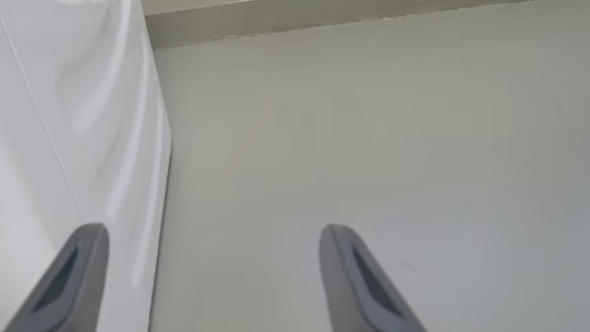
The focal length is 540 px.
1. Please tell me the depth of point 124,291 as seen from the camera.
46.9 centimeters
2. depth of point 390,253
60.5 centimeters
3. From this vantage point, how far off is point 16,114?
28.4 centimeters
4. Measured from the camera, is point 489,86 farther than point 493,27? True or false?
False
5. Identify the one closer to the camera: point 72,18 or point 480,229.
Point 72,18
6. How far off is point 480,229 from point 390,253?
10.1 centimeters
